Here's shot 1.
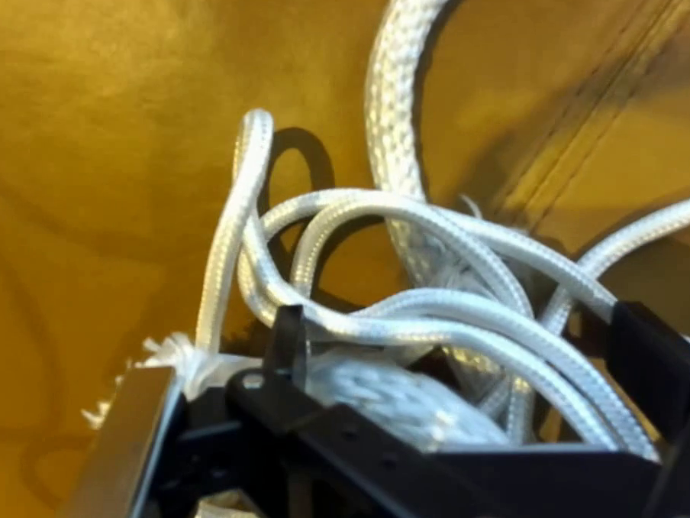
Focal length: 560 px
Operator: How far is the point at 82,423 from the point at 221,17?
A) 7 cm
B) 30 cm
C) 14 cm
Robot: C) 14 cm
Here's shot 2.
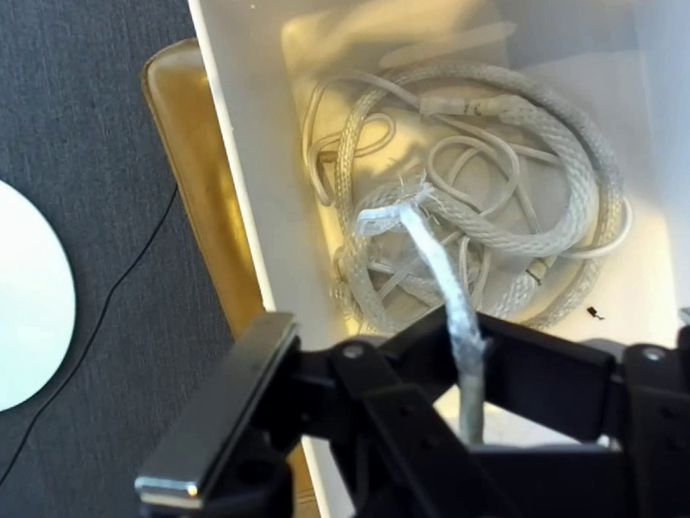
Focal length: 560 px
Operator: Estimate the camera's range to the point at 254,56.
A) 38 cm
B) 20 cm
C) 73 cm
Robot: A) 38 cm
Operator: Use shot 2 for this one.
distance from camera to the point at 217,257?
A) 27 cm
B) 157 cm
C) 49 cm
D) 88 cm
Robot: C) 49 cm
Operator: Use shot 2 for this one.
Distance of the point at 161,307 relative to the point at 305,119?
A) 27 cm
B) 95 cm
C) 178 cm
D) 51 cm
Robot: B) 95 cm
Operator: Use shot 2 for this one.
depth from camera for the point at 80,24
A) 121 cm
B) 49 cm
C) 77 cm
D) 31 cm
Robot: A) 121 cm
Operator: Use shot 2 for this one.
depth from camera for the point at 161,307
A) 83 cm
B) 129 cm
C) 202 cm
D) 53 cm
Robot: B) 129 cm
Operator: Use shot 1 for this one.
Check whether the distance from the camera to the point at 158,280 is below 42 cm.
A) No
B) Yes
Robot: B) Yes
